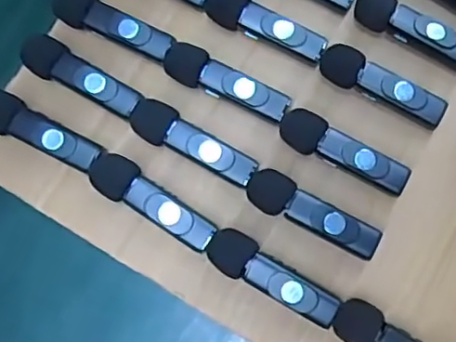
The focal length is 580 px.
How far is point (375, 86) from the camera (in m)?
0.282
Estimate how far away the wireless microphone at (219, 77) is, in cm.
28.9
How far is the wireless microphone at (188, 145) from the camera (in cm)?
28.0
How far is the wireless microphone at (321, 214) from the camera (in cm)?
27.5
